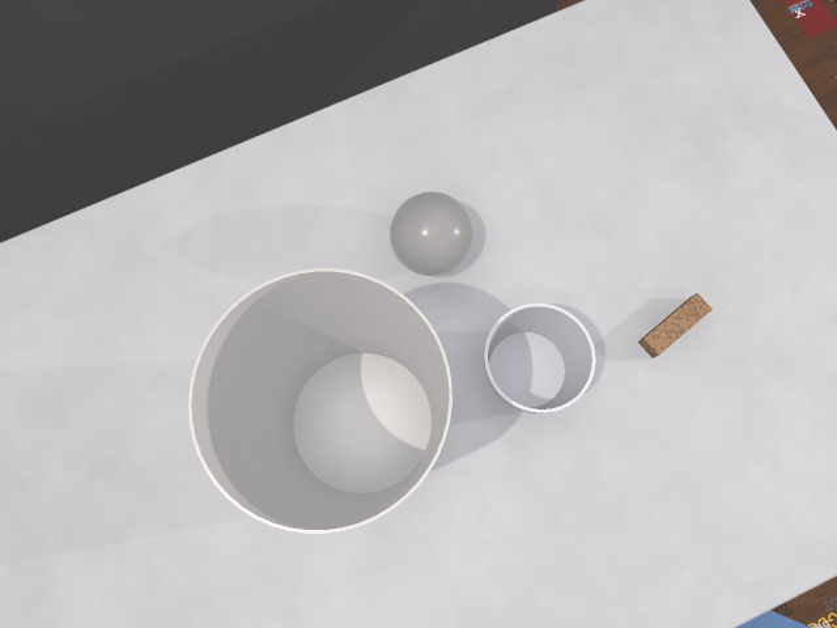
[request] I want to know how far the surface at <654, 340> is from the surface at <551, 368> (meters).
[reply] 0.084
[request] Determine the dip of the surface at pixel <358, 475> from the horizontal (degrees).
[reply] 0
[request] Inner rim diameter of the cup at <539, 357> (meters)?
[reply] 0.073
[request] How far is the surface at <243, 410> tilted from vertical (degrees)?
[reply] 2
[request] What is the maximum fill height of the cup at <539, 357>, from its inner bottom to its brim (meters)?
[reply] 0.063
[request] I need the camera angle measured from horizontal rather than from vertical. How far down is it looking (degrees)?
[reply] 77
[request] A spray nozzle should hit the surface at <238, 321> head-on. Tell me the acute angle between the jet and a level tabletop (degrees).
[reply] 1
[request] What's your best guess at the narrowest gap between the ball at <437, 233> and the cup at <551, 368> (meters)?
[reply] 0.059
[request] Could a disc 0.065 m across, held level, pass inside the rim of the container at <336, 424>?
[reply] yes
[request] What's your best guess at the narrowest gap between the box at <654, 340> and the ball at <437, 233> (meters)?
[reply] 0.154
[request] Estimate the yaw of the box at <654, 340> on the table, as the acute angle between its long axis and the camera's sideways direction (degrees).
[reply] 39
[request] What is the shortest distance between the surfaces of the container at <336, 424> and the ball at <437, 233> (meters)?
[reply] 0.065
